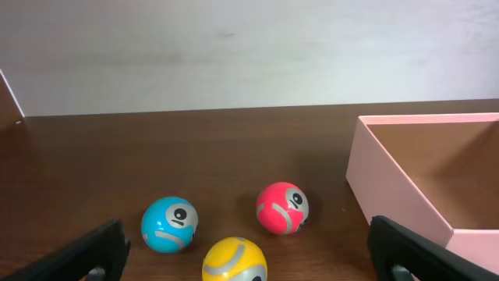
To centre the blue ball @ (170,215), which direction would be productive to pan, right or left?
a) right
b) left
Answer: b
After mirroring the image left-to-right, would the blue ball @ (170,215) sit to the right or left of the red ball @ (281,202)?
a) right
b) left
Answer: a
